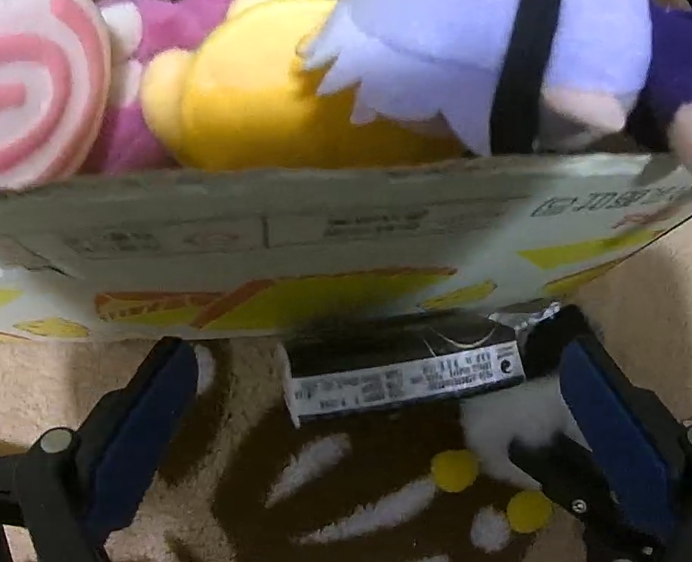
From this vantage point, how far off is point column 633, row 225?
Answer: Roughly 10.0 centimeters from the viewpoint.
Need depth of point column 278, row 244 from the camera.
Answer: Around 7.5 centimeters.
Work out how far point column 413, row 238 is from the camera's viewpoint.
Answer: The camera is 8.1 centimeters from point column 413, row 238.
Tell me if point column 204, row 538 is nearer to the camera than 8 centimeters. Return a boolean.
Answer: false
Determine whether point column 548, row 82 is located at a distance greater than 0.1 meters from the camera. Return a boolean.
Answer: false
